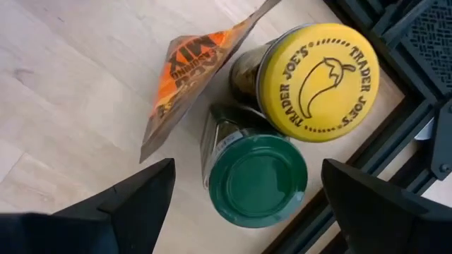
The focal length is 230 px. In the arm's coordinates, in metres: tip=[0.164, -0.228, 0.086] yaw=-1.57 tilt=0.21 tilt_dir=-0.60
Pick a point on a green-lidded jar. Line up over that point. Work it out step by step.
Green-lidded jar: at (258, 179)
Where the gripper would land: (249, 167)
Error right in the picture ≈ 0.000 m
Error up in the picture ≈ 0.000 m
Picture right, in the arm's axes = (cos(yaw), sin(yaw)) = (cos(-1.57), sin(-1.57)) = (0.001, -1.000)
Picture up, in the arm's axes = (-sin(yaw), cos(yaw)) = (1.000, 0.001)
Move = error right × picture right + error up × picture up = 0.000 × (0.001, -1.000) + 0.000 × (1.000, 0.001) = (0.000, 0.000) m
New position = tip + move = (0.164, -0.228) + (0.000, 0.000) = (0.164, -0.228) m
Distance to move = √(0.000² + 0.000²) = 0.000 m
Lined up to begin with (within 0.02 m)? 0.000 < 0.02, so yes
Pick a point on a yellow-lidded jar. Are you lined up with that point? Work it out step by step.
Yellow-lidded jar: at (318, 70)
Where the gripper would land: (249, 167)
Error right in the picture ≈ 0.023 m
Error up in the picture ≈ 0.044 m
Picture right, in the arm's axes = (cos(yaw), sin(yaw)) = (cos(-1.57), sin(-1.57)) = (0.001, -1.000)
Picture up, in the arm's axes = (-sin(yaw), cos(yaw)) = (1.000, 0.001)
Move = error right × picture right + error up × picture up = 0.023 × (0.001, -1.000) + 0.044 × (1.000, 0.001) = (0.044, -0.023) m
New position = tip + move = (0.164, -0.228) + (0.044, -0.023) = (0.208, -0.251) m
Distance to move = √(0.044² + (-0.023)²) = 0.050 m
Lined up (within 0.02 m)? 0.050 ≥ 0.02, so no
